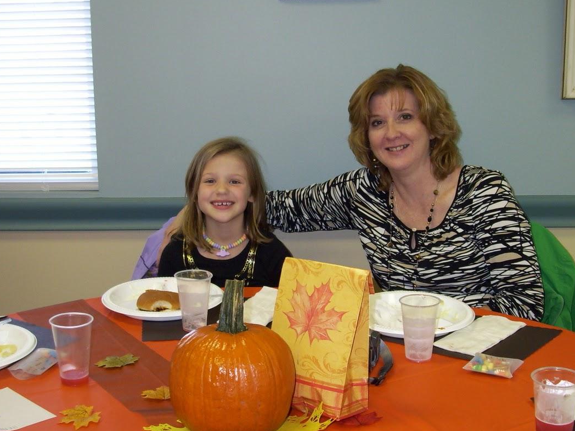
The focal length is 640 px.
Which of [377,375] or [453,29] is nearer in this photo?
[377,375]

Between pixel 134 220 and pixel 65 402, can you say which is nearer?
pixel 65 402

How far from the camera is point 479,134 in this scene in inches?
109

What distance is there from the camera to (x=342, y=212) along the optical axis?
8.02ft

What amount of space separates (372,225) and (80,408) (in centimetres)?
137

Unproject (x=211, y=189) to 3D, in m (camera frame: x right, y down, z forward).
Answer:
(-0.27, -0.09, 2.30)

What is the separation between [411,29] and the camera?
2.71 m

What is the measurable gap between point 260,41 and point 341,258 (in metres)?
1.02

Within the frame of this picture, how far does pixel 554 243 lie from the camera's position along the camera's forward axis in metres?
2.19

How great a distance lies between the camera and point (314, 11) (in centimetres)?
270

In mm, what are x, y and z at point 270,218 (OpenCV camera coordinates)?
(-69, 12, 2542)

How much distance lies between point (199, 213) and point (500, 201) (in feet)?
3.51

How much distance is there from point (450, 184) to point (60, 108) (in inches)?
68.8

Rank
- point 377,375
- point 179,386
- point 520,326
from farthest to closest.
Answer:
point 520,326, point 377,375, point 179,386

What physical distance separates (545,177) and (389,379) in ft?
5.92

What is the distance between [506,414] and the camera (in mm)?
1160

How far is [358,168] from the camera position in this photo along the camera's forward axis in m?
2.78

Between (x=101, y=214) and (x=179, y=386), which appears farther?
(x=101, y=214)

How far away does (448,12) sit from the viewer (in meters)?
2.70

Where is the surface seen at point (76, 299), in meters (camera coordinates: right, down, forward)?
(-0.99, 0.39, 2.98)

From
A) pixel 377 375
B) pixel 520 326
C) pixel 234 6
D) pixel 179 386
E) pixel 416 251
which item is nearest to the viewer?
pixel 179 386

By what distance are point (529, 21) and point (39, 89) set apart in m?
2.14

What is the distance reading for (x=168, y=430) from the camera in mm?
1105
